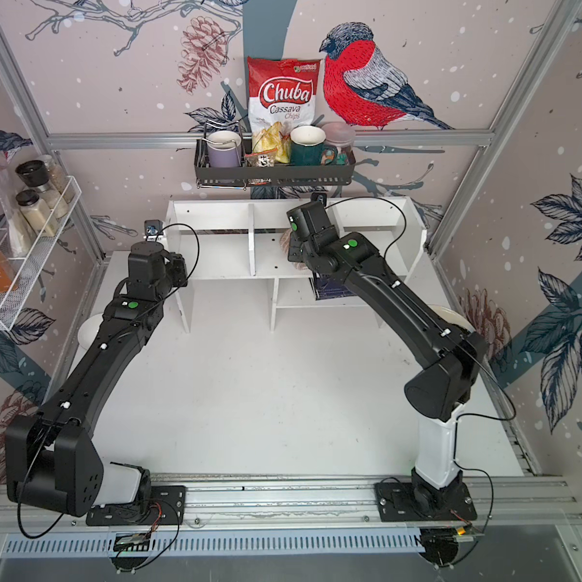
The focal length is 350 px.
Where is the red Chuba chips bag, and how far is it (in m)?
(282, 91), 0.796 m
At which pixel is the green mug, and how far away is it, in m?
(307, 145), 0.807 m
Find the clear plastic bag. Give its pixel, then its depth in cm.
(5, 169), 73.8 cm
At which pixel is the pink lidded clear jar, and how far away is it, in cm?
(340, 135), 86.3 cm
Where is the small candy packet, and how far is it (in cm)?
(266, 158), 85.9 cm
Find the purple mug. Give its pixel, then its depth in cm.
(223, 145), 81.5 cm
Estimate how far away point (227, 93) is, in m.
0.901
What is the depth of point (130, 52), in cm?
81.6
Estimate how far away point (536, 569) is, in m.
0.682
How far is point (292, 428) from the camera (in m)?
0.862
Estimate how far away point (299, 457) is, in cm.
80.2
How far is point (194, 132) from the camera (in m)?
0.968
